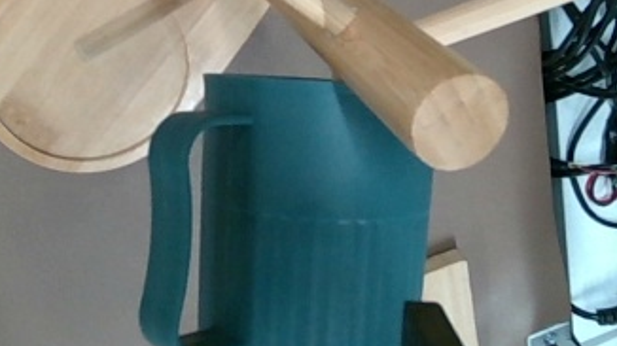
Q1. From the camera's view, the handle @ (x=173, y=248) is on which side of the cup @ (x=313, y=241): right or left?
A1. Left

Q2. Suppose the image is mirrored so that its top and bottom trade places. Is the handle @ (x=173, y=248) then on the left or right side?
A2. Left

